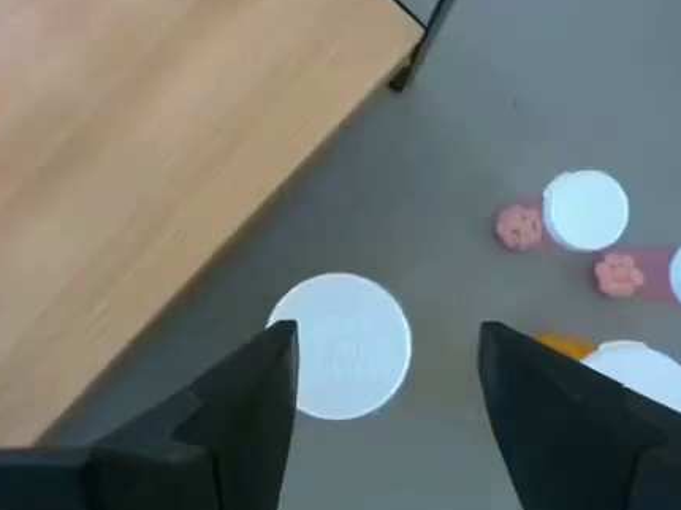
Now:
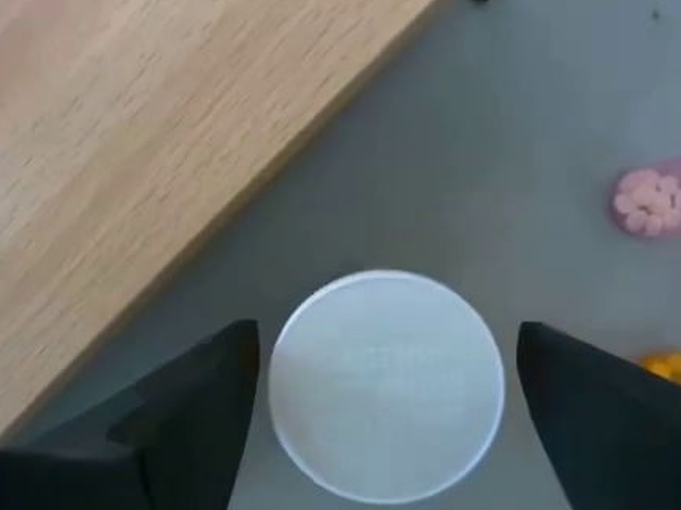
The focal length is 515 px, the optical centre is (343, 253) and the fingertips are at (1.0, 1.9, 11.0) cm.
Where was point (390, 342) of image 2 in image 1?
[340, 322]
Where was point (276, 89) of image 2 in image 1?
[260, 161]
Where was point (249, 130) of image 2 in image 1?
[241, 189]
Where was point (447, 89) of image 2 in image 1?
[377, 153]
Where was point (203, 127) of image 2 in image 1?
[209, 190]
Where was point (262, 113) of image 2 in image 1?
[250, 178]
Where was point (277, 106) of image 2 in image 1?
[261, 173]
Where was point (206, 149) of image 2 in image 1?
[212, 204]
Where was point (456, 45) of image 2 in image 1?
[383, 122]
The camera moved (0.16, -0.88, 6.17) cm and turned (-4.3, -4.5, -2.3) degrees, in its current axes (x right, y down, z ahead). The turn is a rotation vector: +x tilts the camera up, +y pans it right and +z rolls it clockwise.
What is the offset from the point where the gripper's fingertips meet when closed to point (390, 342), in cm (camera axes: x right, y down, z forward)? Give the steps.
Match in image 1: (340, 322)
Lens distortion: small
Without the rotation = (340, 322) rotated by (4.3, 4.5, 2.3) degrees = (378, 284)
Parallax in y = 284 - 342 = -58 px
Pixels from centre = 284 - 253 = 31 px
Depth = (focal length · move down - pixels from centre · move ahead) / parallax = (515 · (-0.88) - 31 · 6.17) / (-58) = (-453.2 - 191.27) / (-58) = -644.47 / (-58) = 11.1 cm
Right of the camera = (x - centre x) · depth / focal length = (390 - 343) · 11.1 / 515 = 1.0 cm
Down from the camera = (y - centre y) · depth / focal length = (342 - 253) · 11.1 / 515 = 1.9 cm
Offset = (right, down, depth) - fingertips = (1.0, 1.9, 11.1) - (1.0, 1.9, 11.0) = (0.0, 0.0, 0.1) cm
Between the fingers? yes
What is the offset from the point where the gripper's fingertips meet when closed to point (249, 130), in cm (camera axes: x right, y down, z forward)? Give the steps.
Match in image 1: (241, 189)
Lens distortion: small
Without the rotation = (241, 189) rotated by (4.3, 4.5, 2.3) degrees = (285, 147)
Parallax in x = 285 - 249 = 36 px
Pixels from centre = 285 - 343 = -58 px
Depth = (focal length · move right - pixels from centre · move ahead) / parallax = (515 · 0.16 - (-58) · 6.17) / 36 = (82.4 - (-357.86)) / 36 = 440.26 / 36 = 12.2 cm
Right of the camera = (x - centre x) · depth / focal length = (249 - 343) · 12.2 / 515 = -2.2 cm
Down from the camera = (y - centre y) · depth / focal length = (130 - 253) · 12.2 / 515 = -2.9 cm
Offset = (right, down, depth) - fingertips = (-2.2, -2.9, 12.2) - (1.0, 1.9, 11.0) = (-3.2, -4.8, 1.2) cm
Between the fingers? no
